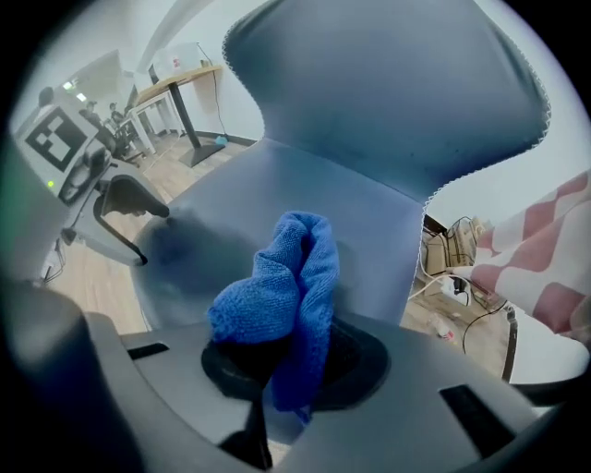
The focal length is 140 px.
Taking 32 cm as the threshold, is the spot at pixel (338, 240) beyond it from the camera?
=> no
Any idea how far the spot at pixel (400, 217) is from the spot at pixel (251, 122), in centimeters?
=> They're about 118.8 cm apart.
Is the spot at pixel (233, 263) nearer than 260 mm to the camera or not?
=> yes
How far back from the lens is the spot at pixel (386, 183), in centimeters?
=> Roughly 20.7 cm.
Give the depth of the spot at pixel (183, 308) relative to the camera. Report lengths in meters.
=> Close to 0.117 m.
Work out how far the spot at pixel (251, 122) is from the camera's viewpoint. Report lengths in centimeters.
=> 85.2 cm, roughly.
